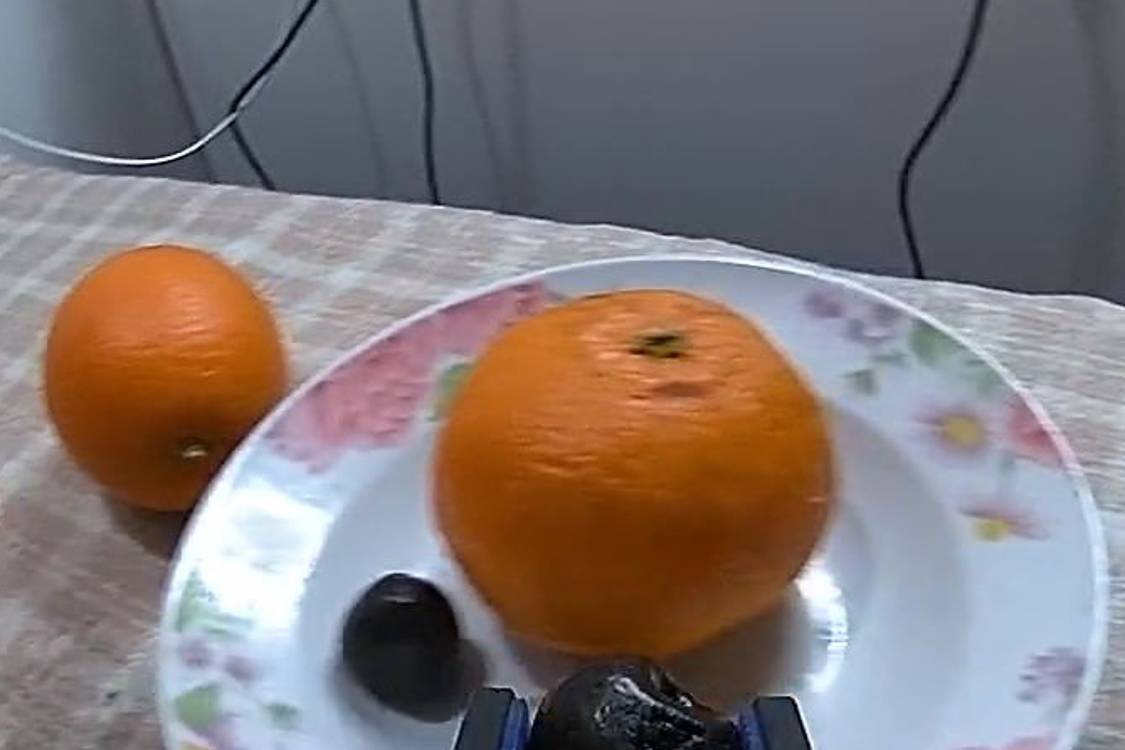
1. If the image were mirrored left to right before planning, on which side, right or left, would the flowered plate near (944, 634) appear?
left
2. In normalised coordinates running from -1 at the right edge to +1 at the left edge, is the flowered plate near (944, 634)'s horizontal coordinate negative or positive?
negative
